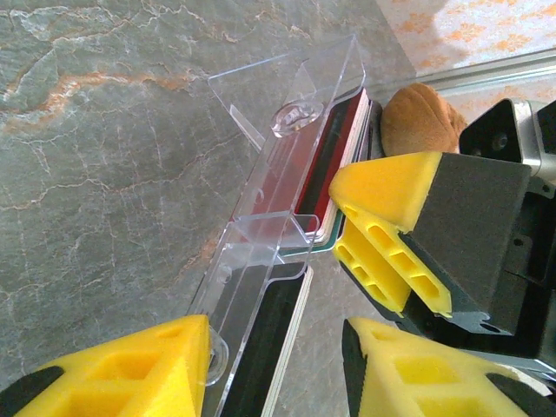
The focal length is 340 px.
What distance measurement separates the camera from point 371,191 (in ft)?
0.41

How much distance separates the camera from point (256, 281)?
10.6 centimetres

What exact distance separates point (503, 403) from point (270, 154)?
10.6cm

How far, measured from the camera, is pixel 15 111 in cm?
13.1

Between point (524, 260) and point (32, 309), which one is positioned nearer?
point (524, 260)

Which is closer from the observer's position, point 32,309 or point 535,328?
point 535,328

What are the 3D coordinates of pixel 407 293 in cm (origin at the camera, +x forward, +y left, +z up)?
(15.4, -6.1, -3.8)

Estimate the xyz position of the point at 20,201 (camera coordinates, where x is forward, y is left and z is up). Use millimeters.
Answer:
(133, 99, 3)

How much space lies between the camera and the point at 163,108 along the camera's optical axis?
0.19m

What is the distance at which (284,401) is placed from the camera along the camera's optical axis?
0.29m

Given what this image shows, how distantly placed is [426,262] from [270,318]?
54mm

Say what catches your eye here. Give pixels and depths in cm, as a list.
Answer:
- black card (271, 344): 9.5 cm

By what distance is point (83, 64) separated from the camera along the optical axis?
0.15 m

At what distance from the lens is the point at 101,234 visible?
0.16m

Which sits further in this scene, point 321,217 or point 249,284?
point 321,217

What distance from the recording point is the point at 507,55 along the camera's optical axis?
0.63 metres

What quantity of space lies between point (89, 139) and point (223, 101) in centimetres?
9.7
